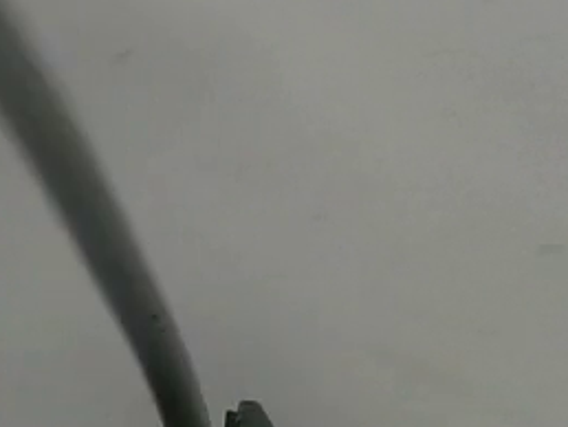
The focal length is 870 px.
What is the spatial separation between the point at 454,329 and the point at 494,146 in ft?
0.21

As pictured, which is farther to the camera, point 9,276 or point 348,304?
point 9,276

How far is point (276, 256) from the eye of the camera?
28.3 cm

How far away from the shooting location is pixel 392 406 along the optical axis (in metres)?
0.25

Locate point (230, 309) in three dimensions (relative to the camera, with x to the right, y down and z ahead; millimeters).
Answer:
(-18, 31, 277)

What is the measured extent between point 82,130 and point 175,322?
0.315 ft

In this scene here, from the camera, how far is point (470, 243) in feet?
0.87

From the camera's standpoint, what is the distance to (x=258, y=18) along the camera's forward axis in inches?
13.23

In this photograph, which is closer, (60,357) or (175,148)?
(60,357)

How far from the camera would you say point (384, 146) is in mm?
293

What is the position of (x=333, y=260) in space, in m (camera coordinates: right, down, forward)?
(0.015, 0.016, 0.276)

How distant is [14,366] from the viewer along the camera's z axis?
289mm

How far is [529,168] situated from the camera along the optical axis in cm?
27.4

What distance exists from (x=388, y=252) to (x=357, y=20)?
0.315ft

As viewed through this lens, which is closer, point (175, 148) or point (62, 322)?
point (62, 322)

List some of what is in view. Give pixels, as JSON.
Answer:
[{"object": "cable", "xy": [18, 82]}]

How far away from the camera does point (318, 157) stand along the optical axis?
0.30m
